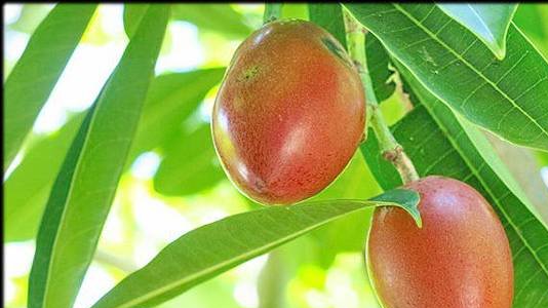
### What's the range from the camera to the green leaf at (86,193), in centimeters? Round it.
about 79 centimeters

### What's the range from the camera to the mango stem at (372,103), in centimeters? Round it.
about 75 centimeters

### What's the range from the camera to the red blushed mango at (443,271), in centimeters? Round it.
about 68 centimeters

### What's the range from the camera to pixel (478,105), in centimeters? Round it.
about 68 centimeters

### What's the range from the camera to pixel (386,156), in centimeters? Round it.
about 75 centimeters

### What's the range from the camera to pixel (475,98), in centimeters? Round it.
about 68 centimeters

